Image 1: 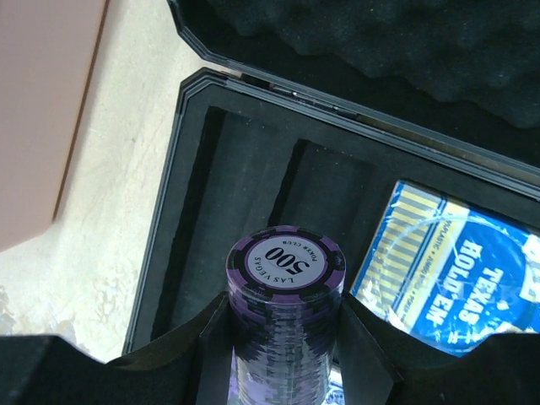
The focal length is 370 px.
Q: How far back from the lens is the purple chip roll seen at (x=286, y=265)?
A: 0.114 metres
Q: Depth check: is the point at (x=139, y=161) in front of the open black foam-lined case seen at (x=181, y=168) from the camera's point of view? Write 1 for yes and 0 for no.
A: 0
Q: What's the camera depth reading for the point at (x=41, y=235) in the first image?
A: 0.331 metres
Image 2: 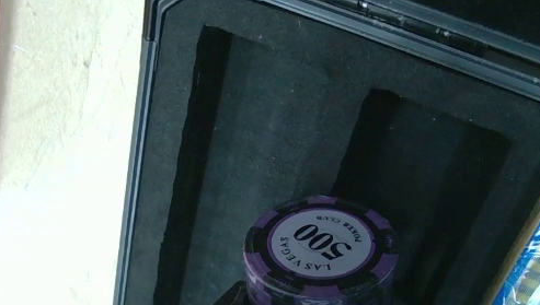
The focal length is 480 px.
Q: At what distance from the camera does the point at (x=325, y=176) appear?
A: 0.139 metres
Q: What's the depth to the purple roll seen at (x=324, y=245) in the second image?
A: 0.113 metres
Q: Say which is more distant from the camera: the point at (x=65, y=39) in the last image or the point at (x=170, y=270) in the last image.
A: the point at (x=65, y=39) in the last image
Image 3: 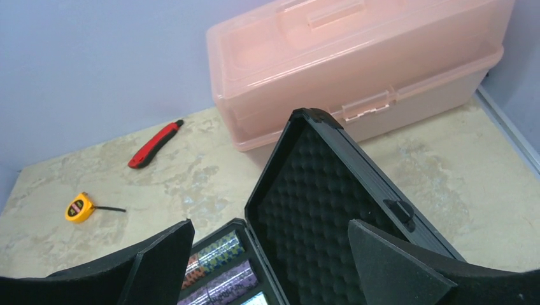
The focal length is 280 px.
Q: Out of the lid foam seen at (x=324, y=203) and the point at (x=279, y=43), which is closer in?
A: the lid foam seen at (x=324, y=203)
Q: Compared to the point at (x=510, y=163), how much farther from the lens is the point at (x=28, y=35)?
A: 0.077 metres
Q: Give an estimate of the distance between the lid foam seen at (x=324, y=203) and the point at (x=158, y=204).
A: 0.390 metres
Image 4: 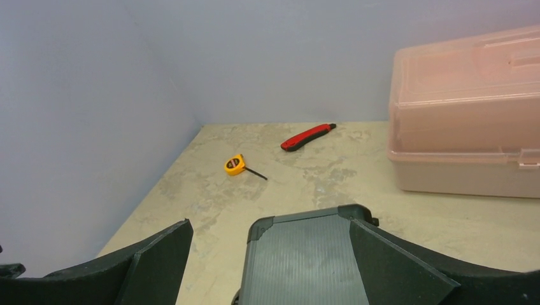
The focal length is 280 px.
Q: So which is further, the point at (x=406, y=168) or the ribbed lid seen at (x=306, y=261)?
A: the point at (x=406, y=168)
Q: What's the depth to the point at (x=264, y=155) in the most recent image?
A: 0.780 metres
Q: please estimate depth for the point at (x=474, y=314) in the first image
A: 0.154 metres
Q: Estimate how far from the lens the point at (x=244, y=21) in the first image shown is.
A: 0.177 metres
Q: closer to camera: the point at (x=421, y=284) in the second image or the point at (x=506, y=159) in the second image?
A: the point at (x=506, y=159) in the second image
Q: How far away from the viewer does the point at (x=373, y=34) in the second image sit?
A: 0.119 metres
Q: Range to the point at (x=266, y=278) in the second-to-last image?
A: 0.379 metres
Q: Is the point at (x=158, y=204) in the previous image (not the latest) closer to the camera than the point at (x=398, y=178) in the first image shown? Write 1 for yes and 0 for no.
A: 0
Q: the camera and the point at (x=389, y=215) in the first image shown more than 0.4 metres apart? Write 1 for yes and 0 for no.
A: 0
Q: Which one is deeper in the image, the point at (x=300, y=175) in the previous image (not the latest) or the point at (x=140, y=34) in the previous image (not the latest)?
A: the point at (x=140, y=34) in the previous image (not the latest)
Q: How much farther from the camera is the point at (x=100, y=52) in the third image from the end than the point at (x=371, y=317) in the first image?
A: 0.118 metres
